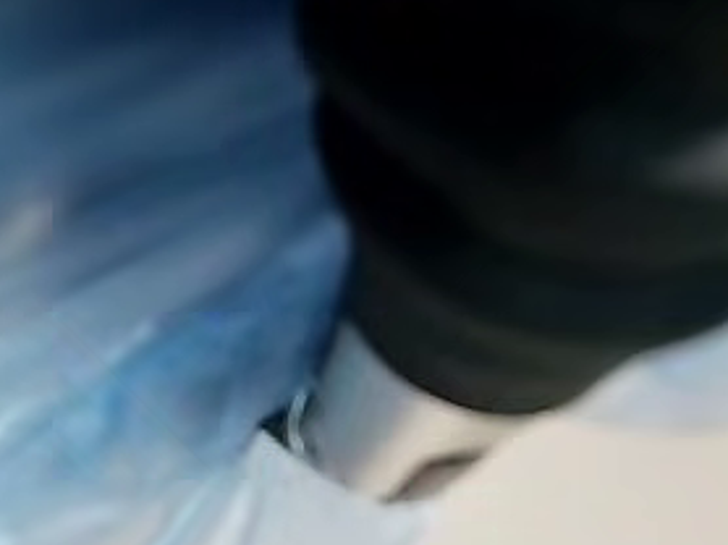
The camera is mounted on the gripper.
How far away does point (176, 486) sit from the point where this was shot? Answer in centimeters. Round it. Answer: 15 centimeters
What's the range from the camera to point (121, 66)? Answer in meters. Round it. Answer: 0.10 meters
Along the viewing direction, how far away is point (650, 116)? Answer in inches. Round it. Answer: 3 inches
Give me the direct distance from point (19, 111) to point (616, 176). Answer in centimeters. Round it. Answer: 7 centimeters
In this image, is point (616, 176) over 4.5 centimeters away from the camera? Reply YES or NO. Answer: YES
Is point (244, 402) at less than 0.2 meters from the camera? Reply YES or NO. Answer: YES
